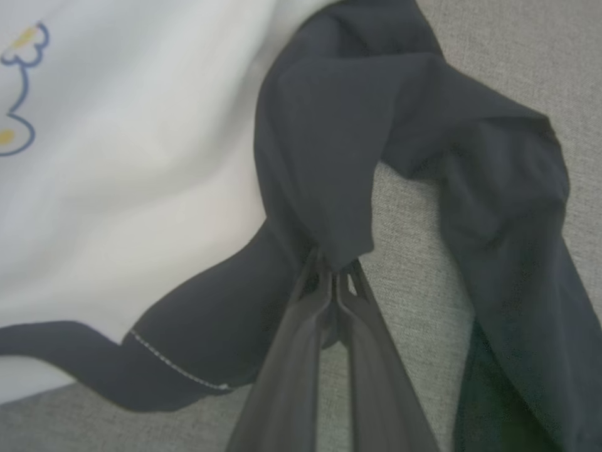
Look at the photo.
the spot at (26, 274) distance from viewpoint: 115 mm
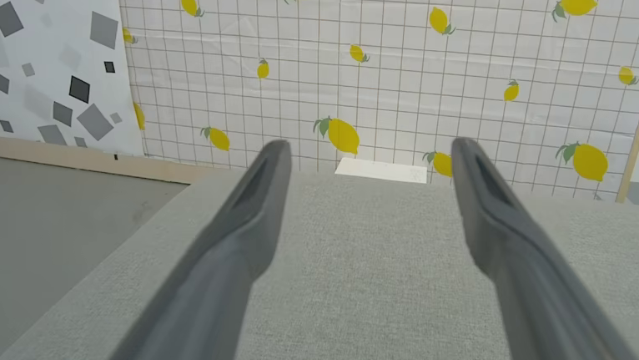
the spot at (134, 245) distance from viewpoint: 431 mm
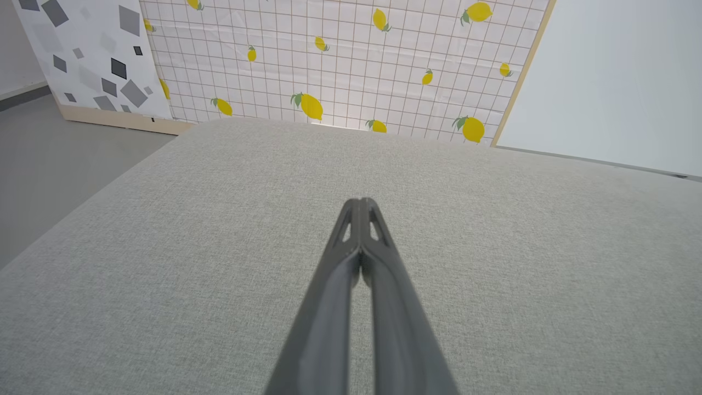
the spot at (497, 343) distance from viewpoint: 196 mm
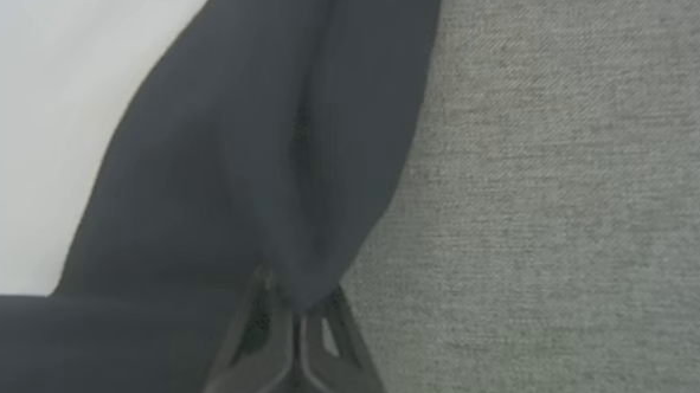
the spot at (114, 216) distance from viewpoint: 128 mm
